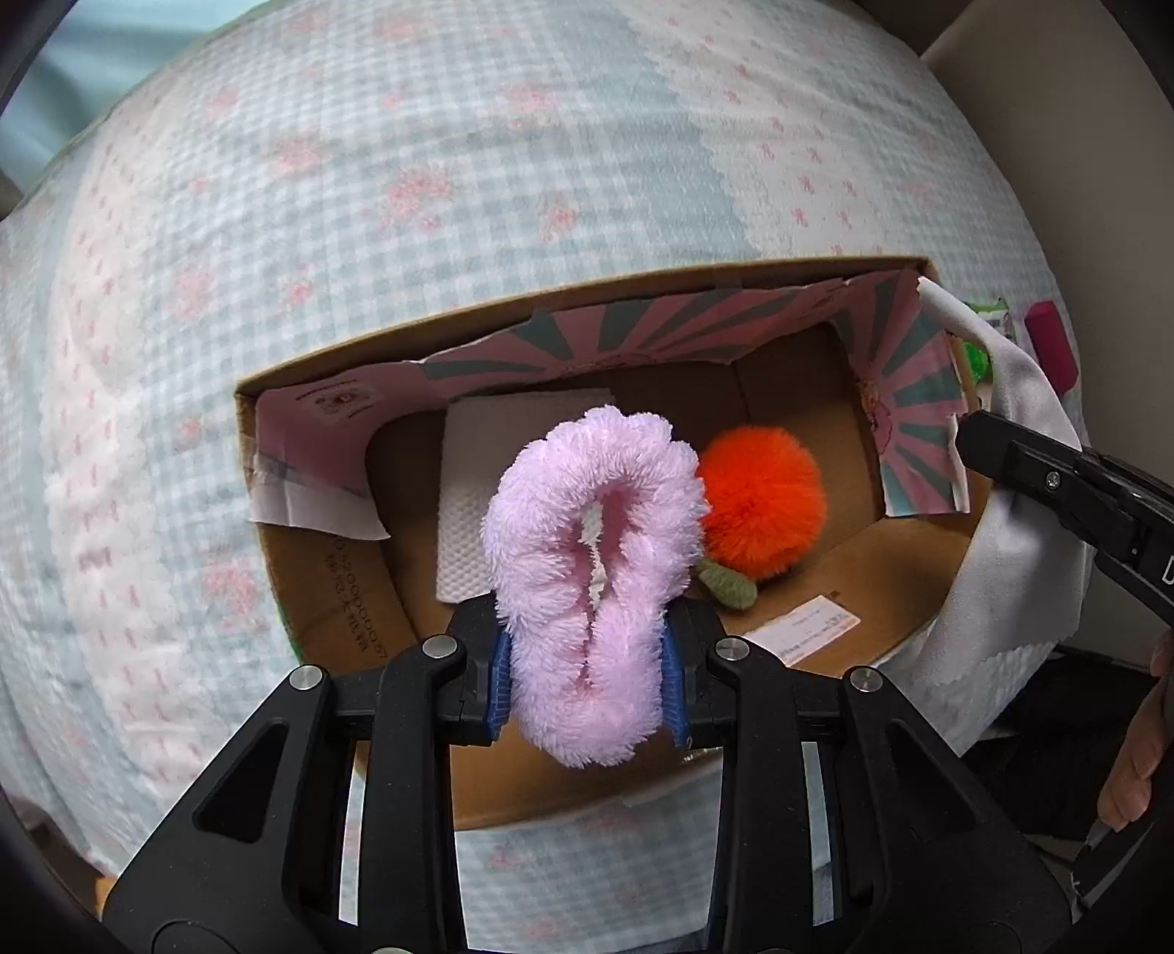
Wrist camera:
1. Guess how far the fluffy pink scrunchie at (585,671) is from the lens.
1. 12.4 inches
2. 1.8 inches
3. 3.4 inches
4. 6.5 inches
3. 3.4 inches
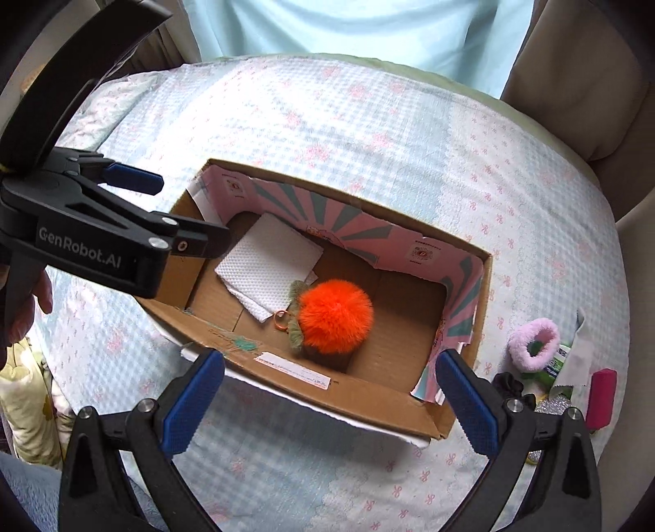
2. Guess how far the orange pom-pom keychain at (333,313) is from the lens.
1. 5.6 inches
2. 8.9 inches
2. 8.9 inches
